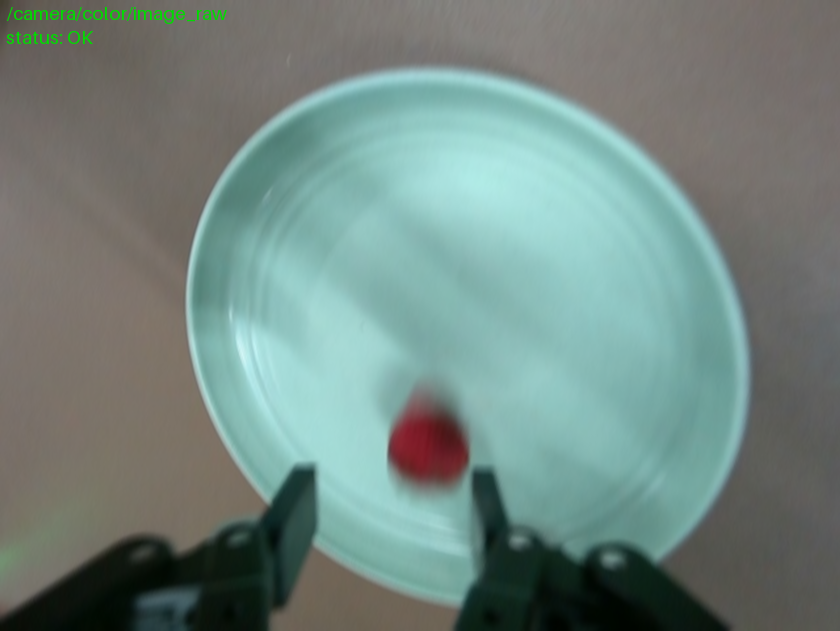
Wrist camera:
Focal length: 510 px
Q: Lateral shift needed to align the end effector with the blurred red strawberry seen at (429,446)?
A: 1.2 centimeters to the right
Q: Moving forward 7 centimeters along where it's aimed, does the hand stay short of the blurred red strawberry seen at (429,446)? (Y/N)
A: N
